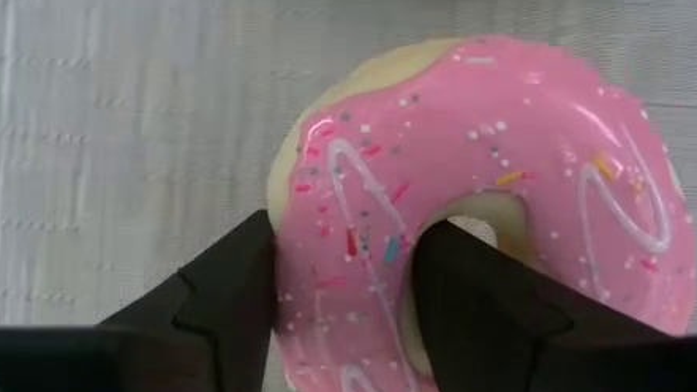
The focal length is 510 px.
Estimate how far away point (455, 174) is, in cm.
8.2
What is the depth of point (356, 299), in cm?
8.5
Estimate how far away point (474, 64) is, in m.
0.083
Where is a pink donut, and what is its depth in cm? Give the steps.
Pixel: (476, 116)
Endpoints: (278, 290), (662, 144)
Size in pixels = √((662 − 278)² + (290 − 144)²) = 411 px
Physical size ≈ 7.0 cm
Depth = focal length × physical size / size in pixels = 510 × 7.0 / 411 = 8.7 cm
